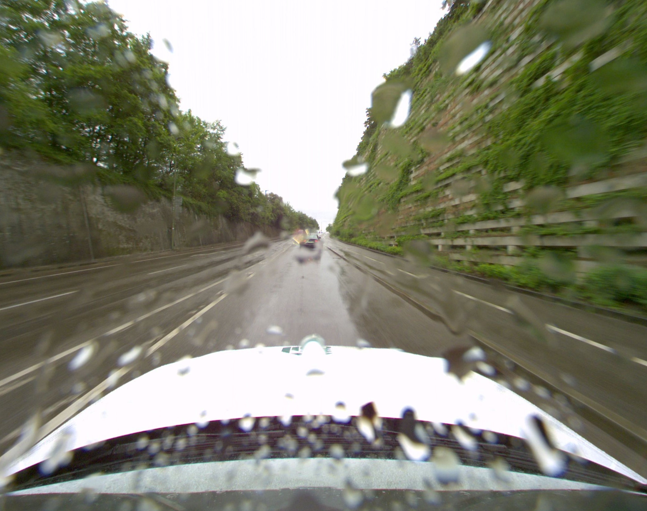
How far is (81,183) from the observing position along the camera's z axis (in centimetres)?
1353

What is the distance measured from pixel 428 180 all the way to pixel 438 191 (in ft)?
7.27

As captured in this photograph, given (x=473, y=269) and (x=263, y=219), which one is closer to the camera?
(x=473, y=269)

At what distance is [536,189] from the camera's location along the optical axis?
9.10m

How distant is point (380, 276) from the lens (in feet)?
32.5

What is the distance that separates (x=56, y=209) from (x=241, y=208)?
23106 mm

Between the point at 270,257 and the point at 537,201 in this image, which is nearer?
the point at 537,201

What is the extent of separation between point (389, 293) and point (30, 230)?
13.3 metres

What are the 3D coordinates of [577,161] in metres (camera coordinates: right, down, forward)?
(6.26, -2.32, 7.84)

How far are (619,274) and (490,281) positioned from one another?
9.05 ft

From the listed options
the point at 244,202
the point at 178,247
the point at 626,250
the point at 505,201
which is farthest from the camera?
the point at 244,202

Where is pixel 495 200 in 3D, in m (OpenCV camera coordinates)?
(5.87, -1.91, 10.78)

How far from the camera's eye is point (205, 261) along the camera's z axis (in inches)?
598

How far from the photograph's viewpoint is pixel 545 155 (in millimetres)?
8715

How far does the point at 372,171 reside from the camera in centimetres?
3837

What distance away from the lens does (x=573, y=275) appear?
726cm

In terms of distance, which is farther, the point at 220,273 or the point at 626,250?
the point at 220,273

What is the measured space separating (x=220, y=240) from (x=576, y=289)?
91.6ft

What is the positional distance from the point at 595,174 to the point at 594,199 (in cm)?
63

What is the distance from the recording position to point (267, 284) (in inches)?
352

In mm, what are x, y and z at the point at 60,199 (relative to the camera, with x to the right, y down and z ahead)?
(-11436, -2381, 12151)

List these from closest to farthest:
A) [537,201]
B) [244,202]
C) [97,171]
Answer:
1. [537,201]
2. [97,171]
3. [244,202]

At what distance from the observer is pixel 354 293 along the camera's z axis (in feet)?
25.4
